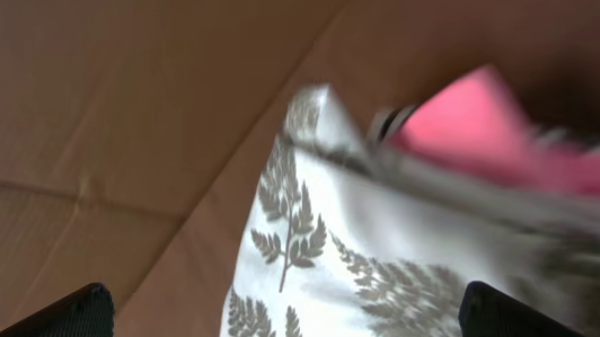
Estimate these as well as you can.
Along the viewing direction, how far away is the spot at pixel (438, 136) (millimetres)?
Somewhere near 182 mm.
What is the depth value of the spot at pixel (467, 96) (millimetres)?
That's 179 mm.
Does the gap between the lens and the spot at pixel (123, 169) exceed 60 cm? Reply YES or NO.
NO
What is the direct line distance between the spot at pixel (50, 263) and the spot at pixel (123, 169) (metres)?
My estimate is 0.142 m.
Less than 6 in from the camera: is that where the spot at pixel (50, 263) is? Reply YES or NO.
NO
